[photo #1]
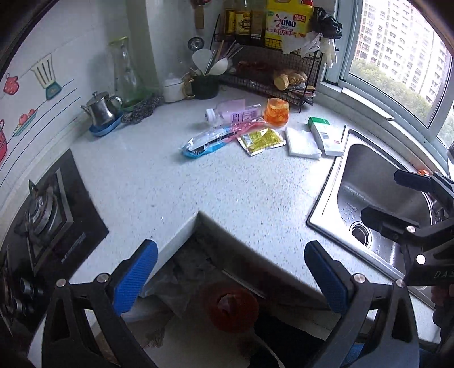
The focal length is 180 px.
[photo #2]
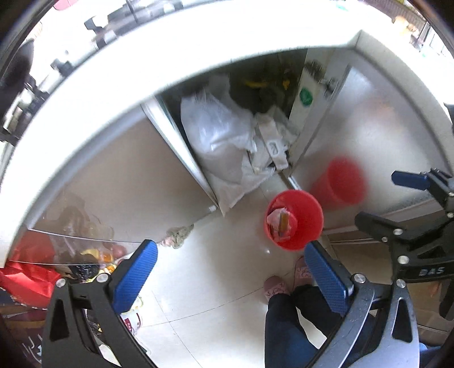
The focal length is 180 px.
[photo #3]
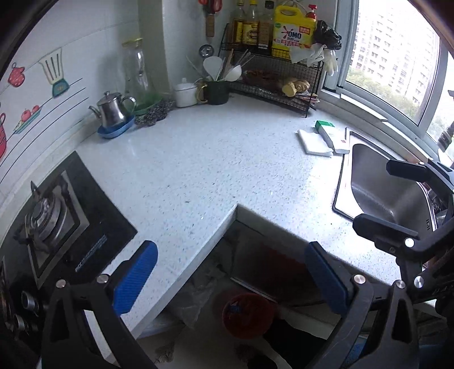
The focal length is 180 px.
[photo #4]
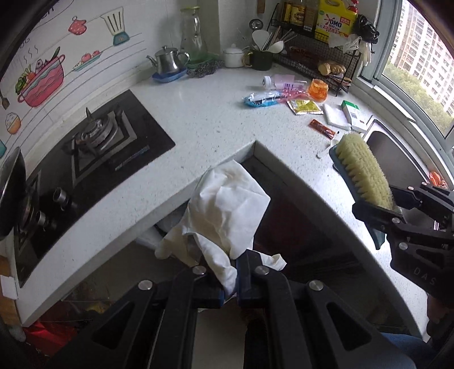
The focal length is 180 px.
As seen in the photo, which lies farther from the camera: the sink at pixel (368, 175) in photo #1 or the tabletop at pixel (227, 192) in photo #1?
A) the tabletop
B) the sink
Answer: B
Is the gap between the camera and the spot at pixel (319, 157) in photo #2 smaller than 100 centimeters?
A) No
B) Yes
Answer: B
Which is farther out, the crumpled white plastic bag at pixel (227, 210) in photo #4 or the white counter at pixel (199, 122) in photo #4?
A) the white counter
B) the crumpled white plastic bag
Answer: A
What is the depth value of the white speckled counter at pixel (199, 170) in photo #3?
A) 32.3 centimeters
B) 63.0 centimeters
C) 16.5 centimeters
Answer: A
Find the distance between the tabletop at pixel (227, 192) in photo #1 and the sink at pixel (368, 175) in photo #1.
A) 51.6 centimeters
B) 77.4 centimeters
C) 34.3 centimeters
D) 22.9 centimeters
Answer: A
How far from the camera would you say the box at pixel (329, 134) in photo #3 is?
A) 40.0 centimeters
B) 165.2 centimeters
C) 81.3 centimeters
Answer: A
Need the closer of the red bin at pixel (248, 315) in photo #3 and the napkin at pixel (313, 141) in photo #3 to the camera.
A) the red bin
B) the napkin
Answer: B
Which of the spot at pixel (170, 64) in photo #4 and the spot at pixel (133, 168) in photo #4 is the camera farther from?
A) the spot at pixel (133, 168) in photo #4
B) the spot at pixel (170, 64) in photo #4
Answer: B
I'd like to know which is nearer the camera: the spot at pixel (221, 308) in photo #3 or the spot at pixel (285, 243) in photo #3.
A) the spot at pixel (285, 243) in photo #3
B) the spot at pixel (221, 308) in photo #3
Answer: A
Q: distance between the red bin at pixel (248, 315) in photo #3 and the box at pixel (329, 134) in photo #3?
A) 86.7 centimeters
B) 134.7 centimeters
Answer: A
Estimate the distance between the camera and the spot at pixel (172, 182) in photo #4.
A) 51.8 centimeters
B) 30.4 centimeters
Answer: B
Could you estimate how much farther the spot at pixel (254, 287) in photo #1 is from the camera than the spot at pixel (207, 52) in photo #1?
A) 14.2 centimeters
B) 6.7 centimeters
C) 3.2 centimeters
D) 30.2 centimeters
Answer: D
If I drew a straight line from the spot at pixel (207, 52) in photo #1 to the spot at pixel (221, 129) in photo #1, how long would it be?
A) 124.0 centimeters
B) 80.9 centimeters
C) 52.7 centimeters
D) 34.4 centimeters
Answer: D
